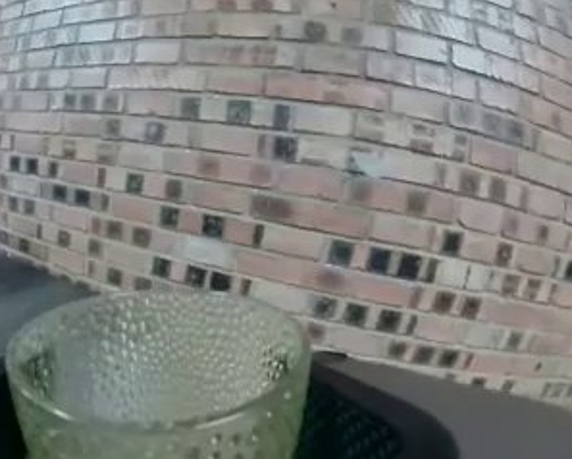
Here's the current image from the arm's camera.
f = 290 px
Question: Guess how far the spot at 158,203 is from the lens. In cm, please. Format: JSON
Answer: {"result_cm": 58}

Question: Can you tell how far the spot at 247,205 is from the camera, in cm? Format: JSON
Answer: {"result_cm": 59}

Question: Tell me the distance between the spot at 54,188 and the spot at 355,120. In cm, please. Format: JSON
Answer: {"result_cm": 72}

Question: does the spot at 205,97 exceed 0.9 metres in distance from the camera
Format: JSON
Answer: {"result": false}

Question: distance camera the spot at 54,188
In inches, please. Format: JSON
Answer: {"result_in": 22}

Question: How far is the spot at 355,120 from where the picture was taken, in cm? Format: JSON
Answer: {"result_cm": 57}

